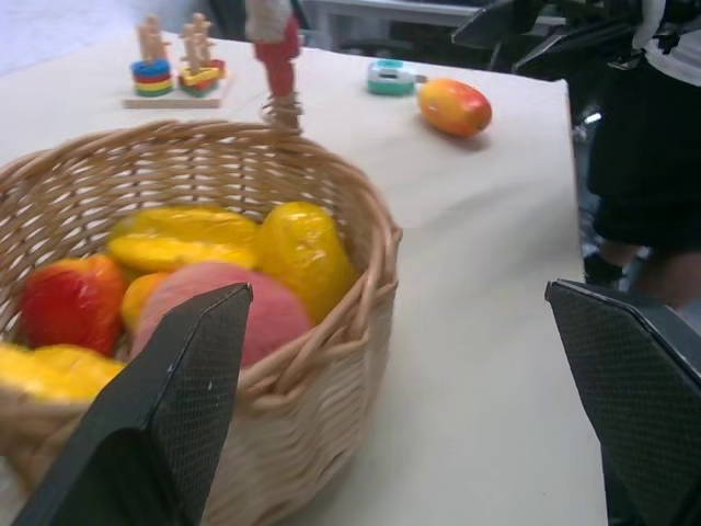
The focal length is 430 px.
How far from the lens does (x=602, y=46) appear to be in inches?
10.56

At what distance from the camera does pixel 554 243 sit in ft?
1.174

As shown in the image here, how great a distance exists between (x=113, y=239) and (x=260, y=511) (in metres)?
0.168

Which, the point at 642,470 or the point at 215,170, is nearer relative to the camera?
the point at 642,470

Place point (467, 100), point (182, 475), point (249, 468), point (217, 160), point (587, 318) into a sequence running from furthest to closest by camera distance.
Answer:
point (467, 100) → point (217, 160) → point (249, 468) → point (587, 318) → point (182, 475)

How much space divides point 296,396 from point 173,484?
0.077 meters

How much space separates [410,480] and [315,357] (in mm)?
109

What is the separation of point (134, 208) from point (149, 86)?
1.249 ft

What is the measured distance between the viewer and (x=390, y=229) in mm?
199

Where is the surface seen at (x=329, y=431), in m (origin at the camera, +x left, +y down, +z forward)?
(0.009, 0.066, 0.171)

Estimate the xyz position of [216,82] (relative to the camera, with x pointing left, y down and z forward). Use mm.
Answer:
(183, -251, 582)

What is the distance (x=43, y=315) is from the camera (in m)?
0.213

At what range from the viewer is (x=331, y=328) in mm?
140

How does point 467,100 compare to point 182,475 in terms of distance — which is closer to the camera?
point 182,475

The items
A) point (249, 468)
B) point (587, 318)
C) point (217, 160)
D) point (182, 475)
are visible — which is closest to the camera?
point (182, 475)

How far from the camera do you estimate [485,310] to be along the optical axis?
297mm

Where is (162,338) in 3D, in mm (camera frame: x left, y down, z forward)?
(31, 12, 72)

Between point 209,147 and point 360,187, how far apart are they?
0.104 meters

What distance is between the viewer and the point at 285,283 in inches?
9.56

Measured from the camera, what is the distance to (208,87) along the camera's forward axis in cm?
57.4

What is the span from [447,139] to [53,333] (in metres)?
0.428

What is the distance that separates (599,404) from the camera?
0.268 ft

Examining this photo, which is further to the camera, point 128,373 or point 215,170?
point 215,170
